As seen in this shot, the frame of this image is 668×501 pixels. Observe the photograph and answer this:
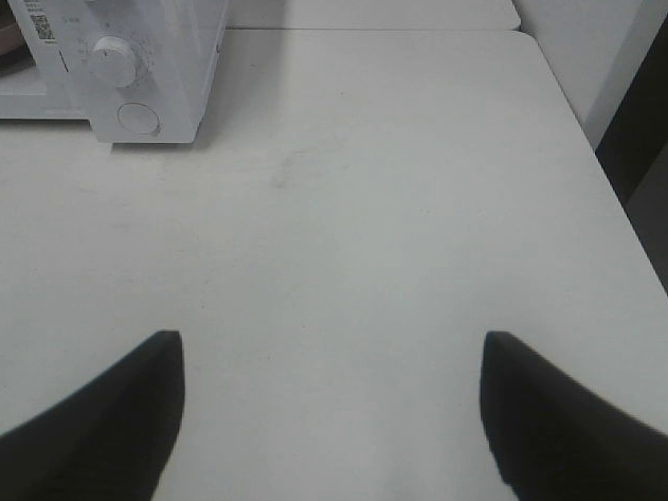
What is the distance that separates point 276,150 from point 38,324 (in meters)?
0.259

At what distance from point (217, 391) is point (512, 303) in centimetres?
23.3

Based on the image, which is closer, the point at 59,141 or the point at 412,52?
the point at 59,141

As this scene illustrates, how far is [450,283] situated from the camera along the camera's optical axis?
43.1cm

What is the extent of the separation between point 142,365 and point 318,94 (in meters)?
0.533

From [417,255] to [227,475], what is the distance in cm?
22.2

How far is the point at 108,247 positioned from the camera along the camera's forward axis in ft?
1.477

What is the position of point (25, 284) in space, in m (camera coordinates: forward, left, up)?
(0.426, 0.244, -0.027)

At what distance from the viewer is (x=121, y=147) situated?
1.735 ft

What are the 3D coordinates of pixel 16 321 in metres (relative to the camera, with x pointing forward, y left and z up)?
(0.405, 0.239, -0.053)

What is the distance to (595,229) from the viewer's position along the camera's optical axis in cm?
47.2

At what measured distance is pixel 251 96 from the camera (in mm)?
586

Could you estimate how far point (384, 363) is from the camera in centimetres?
38.5

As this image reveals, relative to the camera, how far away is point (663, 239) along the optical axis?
4.247ft

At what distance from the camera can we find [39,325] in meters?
0.403

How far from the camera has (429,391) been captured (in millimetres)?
373

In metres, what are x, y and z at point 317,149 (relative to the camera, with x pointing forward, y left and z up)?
(0.533, 0.017, 0.102)

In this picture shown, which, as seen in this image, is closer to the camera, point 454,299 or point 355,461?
point 355,461

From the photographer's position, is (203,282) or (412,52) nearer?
(203,282)

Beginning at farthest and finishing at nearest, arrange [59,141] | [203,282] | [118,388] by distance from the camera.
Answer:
1. [59,141]
2. [203,282]
3. [118,388]

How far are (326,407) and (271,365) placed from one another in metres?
0.050

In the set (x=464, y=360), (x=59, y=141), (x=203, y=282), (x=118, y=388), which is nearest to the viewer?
(x=118, y=388)

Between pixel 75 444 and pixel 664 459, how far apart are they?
0.079 m
